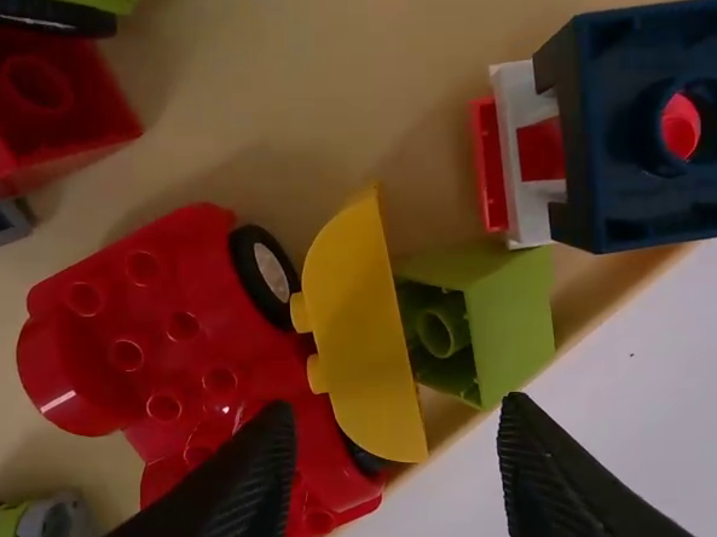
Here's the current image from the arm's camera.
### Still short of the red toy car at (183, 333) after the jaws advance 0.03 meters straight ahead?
no

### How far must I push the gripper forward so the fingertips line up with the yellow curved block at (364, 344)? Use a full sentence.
For the fingertips to be even with the yellow curved block at (364, 344), the arm must advance 0.015 meters.

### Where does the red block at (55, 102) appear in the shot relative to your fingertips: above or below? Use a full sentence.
In the shot, the red block at (55, 102) is above the fingertips.

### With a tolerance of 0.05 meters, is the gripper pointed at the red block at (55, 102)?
no

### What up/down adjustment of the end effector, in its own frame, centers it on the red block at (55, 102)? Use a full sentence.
The gripper's vertical error to the red block at (55, 102), expressed in its own frame, is 0.056 meters up.

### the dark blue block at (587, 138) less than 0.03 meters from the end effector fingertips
no

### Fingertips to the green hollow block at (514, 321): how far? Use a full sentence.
The green hollow block at (514, 321) is located 0.037 meters from the end effector's fingertips.

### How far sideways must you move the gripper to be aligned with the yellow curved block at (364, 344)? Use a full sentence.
Compared with the fingertips, the yellow curved block at (364, 344) sits off to the side by 0.008 meters left.

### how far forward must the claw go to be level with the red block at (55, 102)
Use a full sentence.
The fingertips would come level with the red block at (55, 102) after a forward move of 0.040 meters.

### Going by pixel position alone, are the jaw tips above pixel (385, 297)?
No.

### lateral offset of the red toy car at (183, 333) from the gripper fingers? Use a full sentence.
Compared with the fingertips, the red toy car at (183, 333) sits off to the side by 0.050 meters left.

